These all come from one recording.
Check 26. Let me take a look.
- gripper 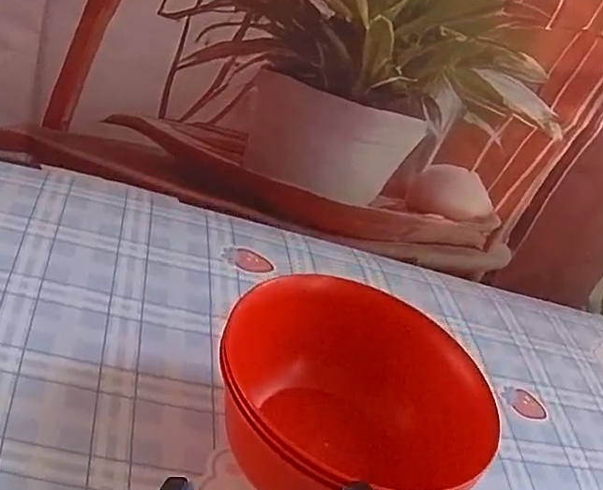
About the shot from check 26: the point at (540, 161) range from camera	0.58 m
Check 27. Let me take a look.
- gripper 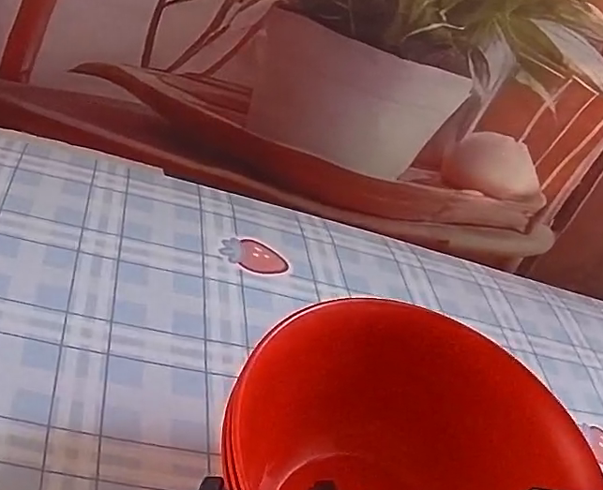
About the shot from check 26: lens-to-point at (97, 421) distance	0.27 m
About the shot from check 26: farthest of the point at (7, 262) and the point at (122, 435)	the point at (7, 262)
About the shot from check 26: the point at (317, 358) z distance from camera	0.31 m
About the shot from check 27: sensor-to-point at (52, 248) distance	0.26 m
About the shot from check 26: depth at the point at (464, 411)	0.29 m
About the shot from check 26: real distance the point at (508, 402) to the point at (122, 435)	0.23 m
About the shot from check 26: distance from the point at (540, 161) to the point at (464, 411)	0.36 m
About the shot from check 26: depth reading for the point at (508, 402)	0.39 m
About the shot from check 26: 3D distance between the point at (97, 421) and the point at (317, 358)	0.10 m
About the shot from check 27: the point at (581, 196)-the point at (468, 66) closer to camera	the point at (468, 66)
